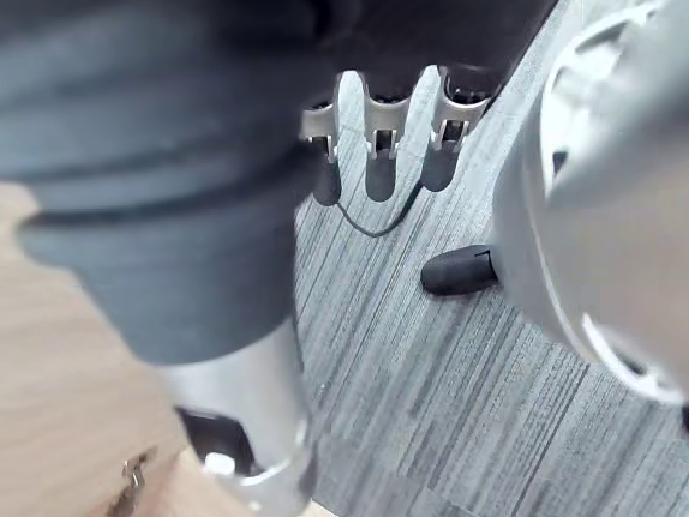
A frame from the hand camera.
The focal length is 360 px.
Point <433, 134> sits 14 cm from the camera.
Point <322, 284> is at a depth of 63 cm.
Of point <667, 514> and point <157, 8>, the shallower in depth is point <157, 8>.
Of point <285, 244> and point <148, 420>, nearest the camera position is point <285, 244>.
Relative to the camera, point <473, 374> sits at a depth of 57 cm.
